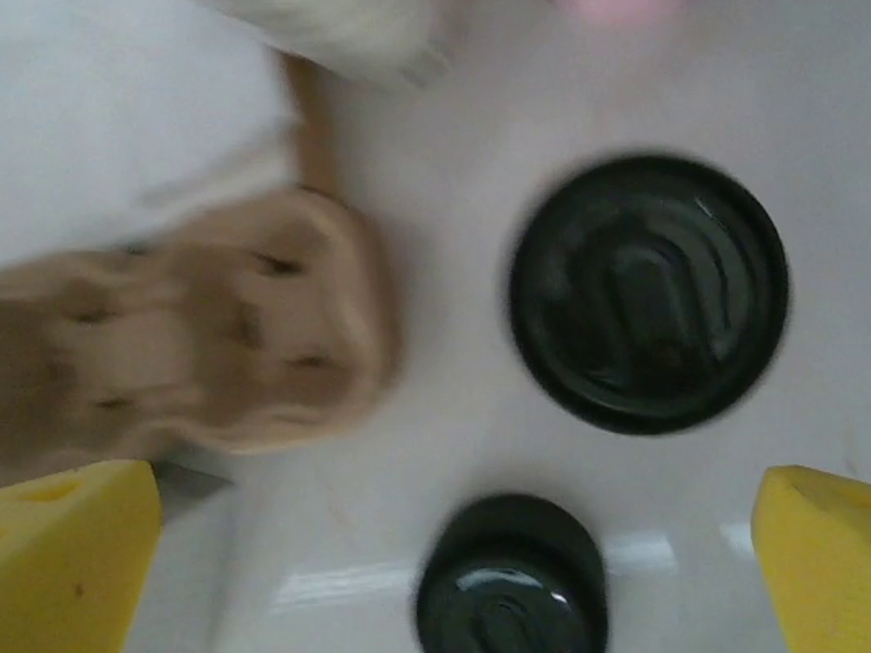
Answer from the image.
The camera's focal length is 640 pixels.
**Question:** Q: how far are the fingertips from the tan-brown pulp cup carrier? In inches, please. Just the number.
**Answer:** 8.8

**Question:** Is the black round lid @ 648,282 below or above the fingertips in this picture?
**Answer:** above

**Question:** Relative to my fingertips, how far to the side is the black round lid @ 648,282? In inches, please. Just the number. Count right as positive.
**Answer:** +2.2

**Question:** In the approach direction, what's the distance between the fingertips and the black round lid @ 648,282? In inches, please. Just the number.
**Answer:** 3.9

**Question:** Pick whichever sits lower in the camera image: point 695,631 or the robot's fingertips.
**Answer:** point 695,631

